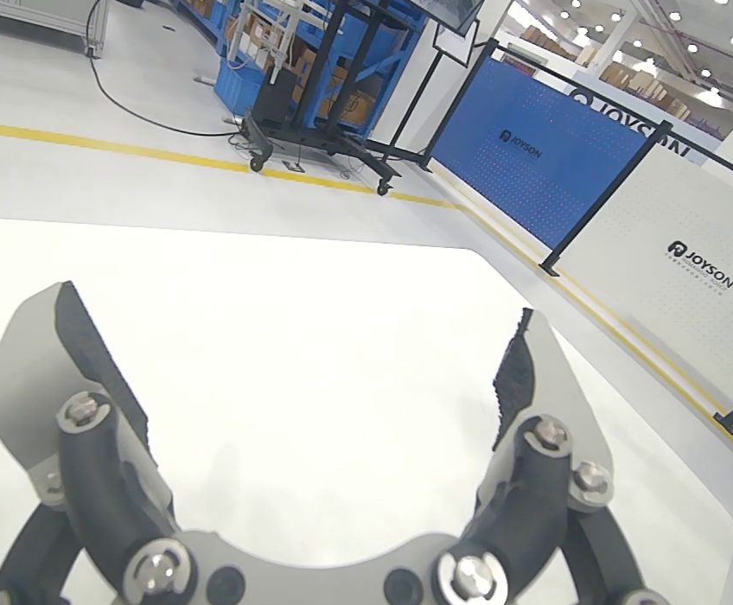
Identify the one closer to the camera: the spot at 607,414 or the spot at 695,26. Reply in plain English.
Of the spot at 607,414 and the spot at 695,26, the shallower in depth is the spot at 607,414.
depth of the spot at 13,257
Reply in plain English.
From the lens, the spot at 13,257 is about 30.3 cm away.
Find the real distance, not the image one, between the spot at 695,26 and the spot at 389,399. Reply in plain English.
Taking depth into account, the spot at 695,26 and the spot at 389,399 are 694.4 cm apart.
